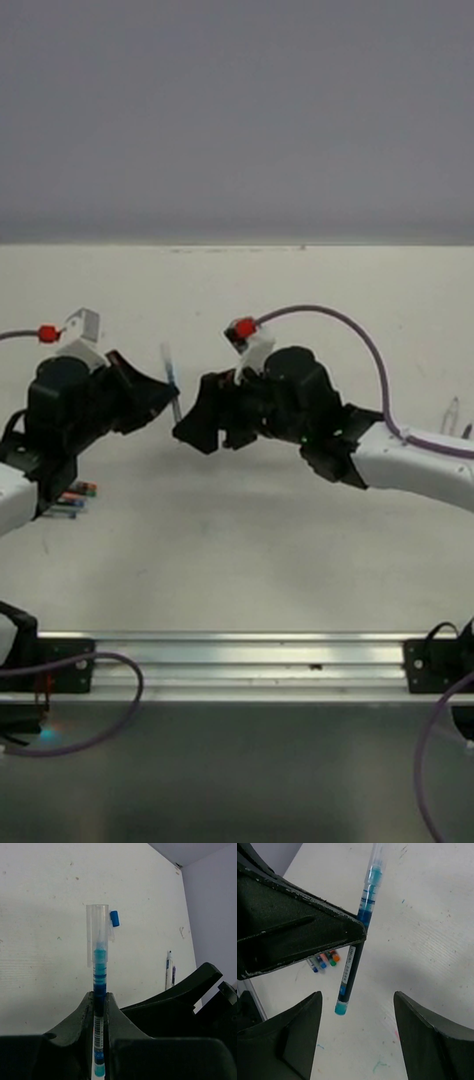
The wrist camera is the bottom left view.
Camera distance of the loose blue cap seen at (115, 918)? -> 0.398m
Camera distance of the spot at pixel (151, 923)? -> 0.529m
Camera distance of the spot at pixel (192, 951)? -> 0.730m
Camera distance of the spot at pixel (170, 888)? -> 0.662m
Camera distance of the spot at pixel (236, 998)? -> 0.173m
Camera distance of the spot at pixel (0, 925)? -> 0.241m
